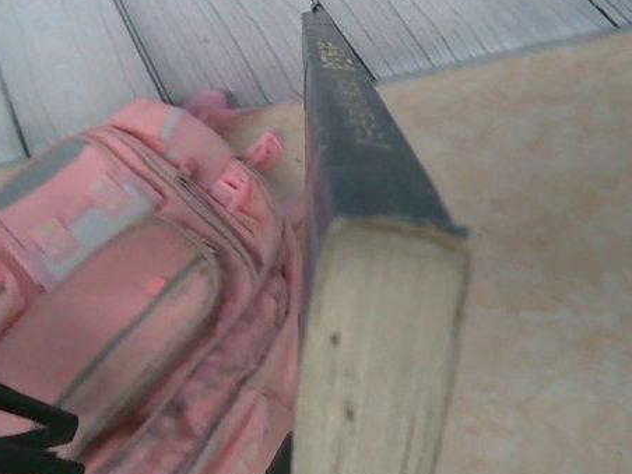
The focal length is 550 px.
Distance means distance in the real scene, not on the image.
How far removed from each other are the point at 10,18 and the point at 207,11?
215 mm

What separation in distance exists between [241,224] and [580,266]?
0.791ft

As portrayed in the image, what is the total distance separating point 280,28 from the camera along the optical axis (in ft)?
1.816

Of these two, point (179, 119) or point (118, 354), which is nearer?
point (118, 354)

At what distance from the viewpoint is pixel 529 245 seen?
372 millimetres

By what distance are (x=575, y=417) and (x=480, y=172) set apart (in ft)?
0.643

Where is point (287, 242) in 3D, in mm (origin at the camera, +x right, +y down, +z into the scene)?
(-20, 4, 387)

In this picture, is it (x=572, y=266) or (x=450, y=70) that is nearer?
(x=572, y=266)

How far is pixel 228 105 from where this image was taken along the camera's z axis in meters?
0.589

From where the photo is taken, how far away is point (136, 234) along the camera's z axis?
0.435 m

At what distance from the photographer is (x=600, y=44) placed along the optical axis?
0.450 metres

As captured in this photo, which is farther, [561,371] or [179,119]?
[179,119]

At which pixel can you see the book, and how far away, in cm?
(371, 372), 5.6 cm

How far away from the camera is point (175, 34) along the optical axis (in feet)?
1.903

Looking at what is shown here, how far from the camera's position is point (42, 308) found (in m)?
0.422

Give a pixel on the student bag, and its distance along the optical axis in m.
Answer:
[134,330], 0.377 m

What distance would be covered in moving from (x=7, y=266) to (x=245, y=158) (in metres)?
0.225

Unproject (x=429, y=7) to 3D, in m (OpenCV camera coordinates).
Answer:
(0.105, -0.211, 0.504)

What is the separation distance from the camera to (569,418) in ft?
0.989
